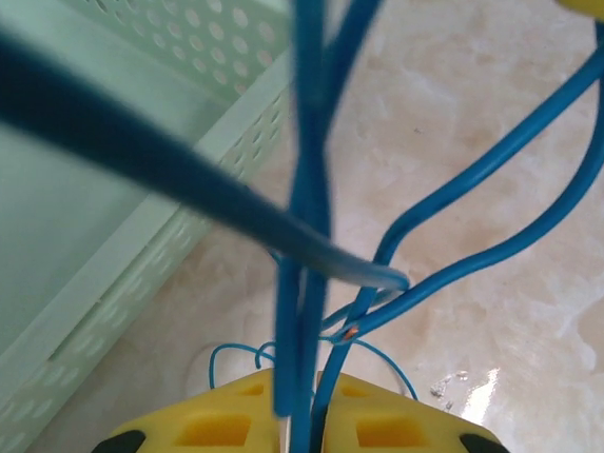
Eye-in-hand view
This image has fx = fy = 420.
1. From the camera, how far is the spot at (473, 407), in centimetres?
19.7 cm or so.
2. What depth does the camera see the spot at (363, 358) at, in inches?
Depth: 8.0 in.
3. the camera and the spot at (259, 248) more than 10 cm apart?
Yep.
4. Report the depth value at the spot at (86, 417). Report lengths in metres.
The camera is 0.182 m from the spot at (86, 417).
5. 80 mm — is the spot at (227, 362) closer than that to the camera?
Nope.
